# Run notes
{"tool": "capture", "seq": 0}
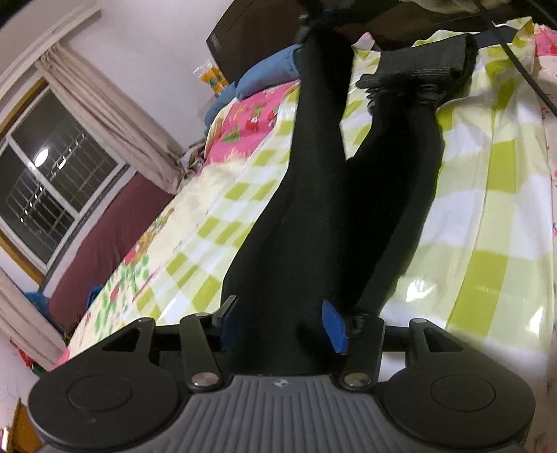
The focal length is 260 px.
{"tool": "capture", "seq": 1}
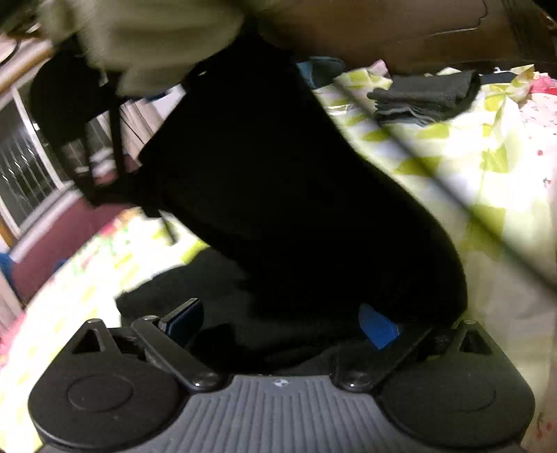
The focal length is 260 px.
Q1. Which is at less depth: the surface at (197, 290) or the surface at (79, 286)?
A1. The surface at (197, 290).

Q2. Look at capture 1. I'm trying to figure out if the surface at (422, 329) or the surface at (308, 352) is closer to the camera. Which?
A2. The surface at (422, 329).

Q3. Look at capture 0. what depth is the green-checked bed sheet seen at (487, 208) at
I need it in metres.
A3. 0.15 meters.

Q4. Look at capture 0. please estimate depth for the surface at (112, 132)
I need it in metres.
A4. 1.66 meters.

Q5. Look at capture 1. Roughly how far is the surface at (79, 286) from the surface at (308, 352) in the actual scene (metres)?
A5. 0.67 meters.

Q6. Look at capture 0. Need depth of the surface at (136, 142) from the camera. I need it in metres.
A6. 1.76 meters.

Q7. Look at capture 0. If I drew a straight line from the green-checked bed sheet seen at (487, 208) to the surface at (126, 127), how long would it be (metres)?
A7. 2.28 meters.

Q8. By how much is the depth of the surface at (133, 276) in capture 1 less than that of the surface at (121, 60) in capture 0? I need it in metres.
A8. 1.18 meters.

